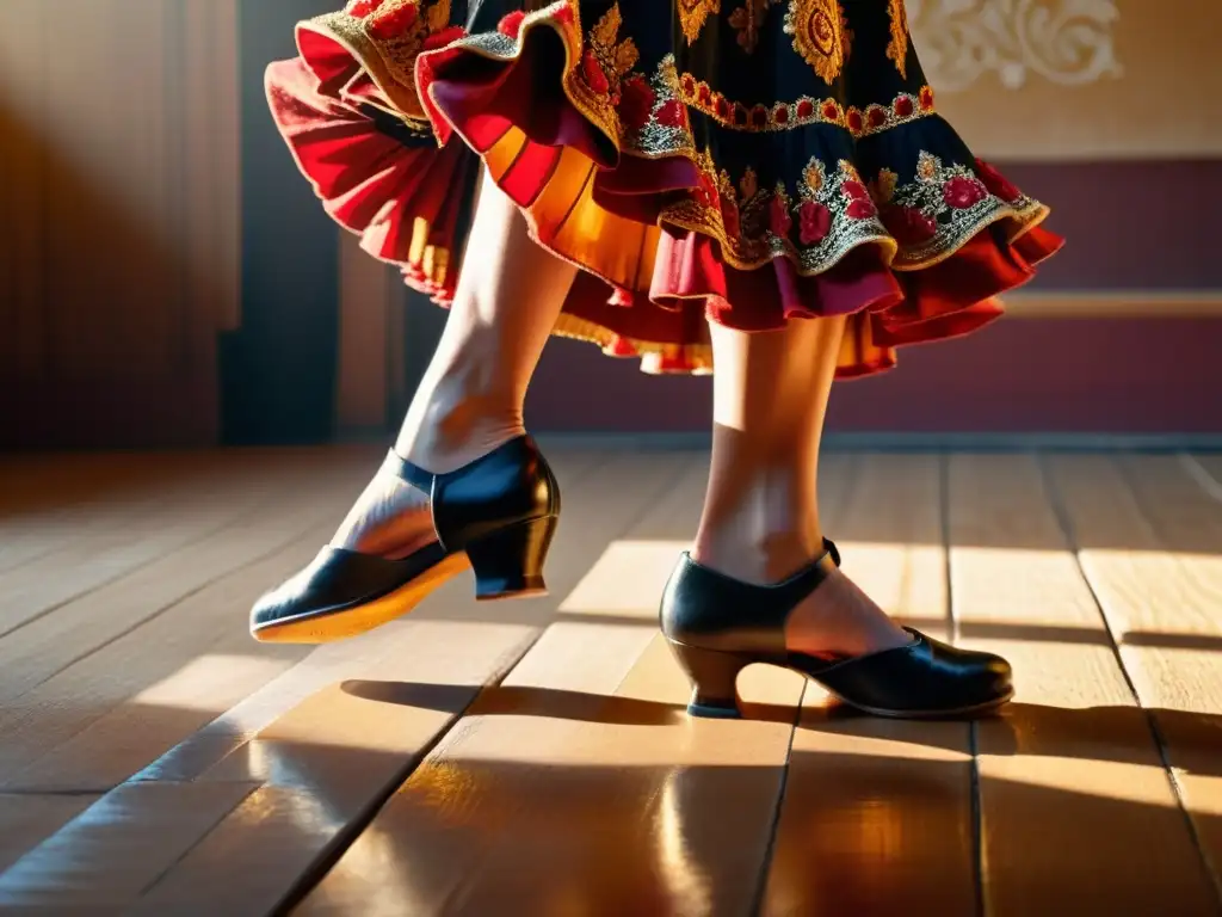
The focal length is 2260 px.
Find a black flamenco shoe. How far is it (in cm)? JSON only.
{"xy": [862, 681], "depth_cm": 151.3}
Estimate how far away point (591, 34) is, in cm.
137.9
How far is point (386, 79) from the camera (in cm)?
141.9
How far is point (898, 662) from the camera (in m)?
1.51
